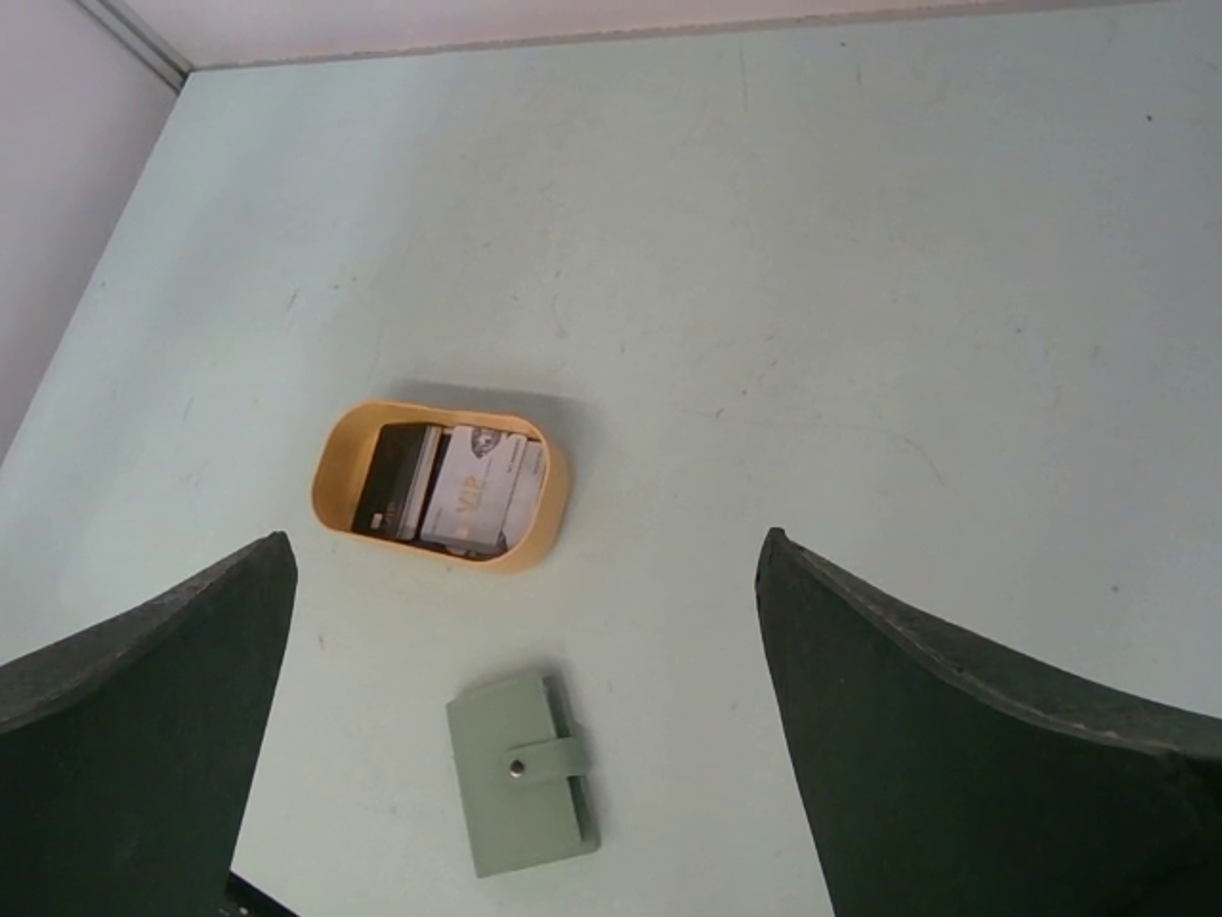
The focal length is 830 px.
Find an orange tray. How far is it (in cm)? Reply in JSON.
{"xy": [348, 449], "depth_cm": 62.2}
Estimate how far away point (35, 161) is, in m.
0.890
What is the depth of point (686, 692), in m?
0.481
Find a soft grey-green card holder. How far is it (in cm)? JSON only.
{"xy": [516, 749], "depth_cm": 49.1}
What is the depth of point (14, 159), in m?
0.873
